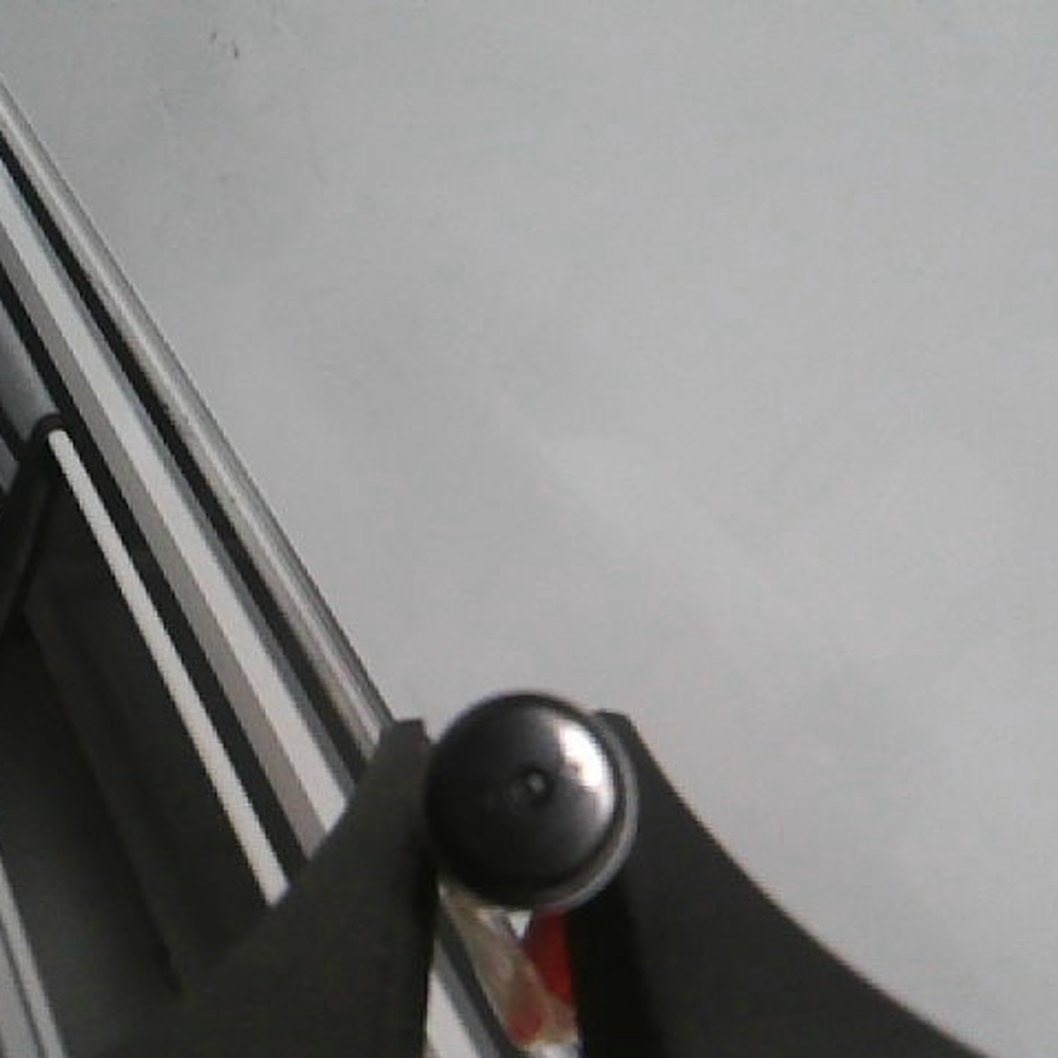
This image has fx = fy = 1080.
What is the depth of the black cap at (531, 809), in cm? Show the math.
Physical size ≈ 1.5 cm
Edges: (531, 693), (531, 906)
Size in the image = 906 - 693 = 213 px
Distance from the camera = focal length · physical size / size in the image = 1080 · 1.5 / 213 = 7.6 cm
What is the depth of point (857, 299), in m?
0.234
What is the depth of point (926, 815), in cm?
23.0
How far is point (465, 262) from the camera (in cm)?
32.1
